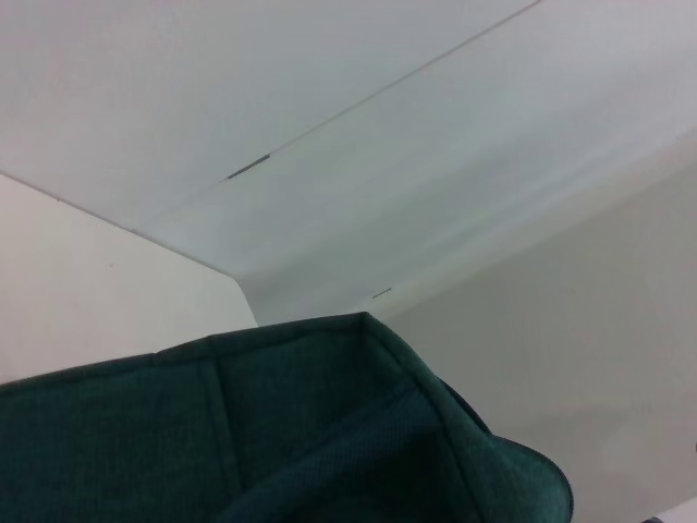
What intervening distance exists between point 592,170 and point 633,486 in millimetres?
676

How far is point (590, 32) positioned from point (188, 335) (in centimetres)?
44.9

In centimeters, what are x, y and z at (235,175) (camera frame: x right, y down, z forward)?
(-9.1, -7.6, 56.9)

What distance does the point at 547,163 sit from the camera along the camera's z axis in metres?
0.892

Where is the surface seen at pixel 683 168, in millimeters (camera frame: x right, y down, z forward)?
(657, -185, 1289)

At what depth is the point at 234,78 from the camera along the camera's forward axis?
0.443 m

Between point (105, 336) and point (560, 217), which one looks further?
point (560, 217)

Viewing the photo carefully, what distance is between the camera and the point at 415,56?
507 mm

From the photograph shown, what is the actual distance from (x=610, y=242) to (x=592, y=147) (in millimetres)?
479

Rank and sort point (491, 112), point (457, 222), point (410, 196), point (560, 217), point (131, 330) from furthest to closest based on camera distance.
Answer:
point (560, 217)
point (457, 222)
point (410, 196)
point (491, 112)
point (131, 330)

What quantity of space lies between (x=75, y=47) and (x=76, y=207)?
0.595ft

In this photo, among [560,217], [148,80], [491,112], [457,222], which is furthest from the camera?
[560,217]

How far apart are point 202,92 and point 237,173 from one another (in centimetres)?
12.9

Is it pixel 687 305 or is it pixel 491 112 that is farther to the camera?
pixel 687 305

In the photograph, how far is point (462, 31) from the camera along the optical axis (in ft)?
1.651

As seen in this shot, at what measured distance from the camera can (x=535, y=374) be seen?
134.6 cm

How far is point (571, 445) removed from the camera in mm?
1330

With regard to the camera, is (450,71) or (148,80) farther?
(450,71)

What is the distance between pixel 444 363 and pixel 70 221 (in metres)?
0.999

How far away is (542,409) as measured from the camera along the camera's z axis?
52.79 inches

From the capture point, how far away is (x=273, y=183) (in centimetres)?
61.2

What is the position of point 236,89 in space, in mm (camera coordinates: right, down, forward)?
(-72, -119, 455)

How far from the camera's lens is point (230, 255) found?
0.735m
